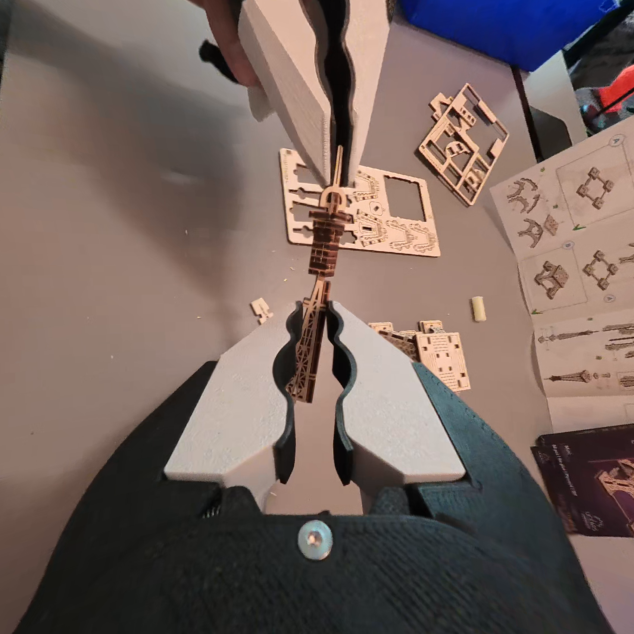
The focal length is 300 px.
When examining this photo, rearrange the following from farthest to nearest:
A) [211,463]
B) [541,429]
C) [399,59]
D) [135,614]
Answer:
[399,59] > [541,429] > [211,463] > [135,614]

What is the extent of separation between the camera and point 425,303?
29.5 cm

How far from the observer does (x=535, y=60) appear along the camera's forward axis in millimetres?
491

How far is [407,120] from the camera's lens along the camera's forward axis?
356 mm

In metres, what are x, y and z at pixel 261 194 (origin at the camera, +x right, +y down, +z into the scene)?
(-0.046, -0.100, 0.253)

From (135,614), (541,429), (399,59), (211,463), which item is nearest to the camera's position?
(135,614)

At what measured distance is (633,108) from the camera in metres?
1.890

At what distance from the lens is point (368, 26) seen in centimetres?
12.6

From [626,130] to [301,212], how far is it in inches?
11.85

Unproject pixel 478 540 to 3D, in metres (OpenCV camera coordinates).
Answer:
(0.027, 0.037, 0.048)

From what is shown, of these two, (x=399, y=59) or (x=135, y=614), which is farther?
(x=399, y=59)

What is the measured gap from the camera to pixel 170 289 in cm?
20.5

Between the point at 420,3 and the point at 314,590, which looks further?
the point at 420,3

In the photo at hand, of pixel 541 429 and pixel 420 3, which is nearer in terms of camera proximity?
pixel 541 429

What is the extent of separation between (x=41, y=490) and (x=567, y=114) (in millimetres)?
814

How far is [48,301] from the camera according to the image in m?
0.176

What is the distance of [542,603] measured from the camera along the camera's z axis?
0.135 ft

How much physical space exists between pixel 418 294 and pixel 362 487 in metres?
0.247

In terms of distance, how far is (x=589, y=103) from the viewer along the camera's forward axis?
93.57 inches

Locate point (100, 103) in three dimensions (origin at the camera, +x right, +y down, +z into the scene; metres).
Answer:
(-0.153, -0.150, 0.220)

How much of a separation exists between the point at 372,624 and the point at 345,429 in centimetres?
3.6

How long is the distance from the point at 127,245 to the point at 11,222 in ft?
0.196

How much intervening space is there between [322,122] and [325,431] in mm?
190
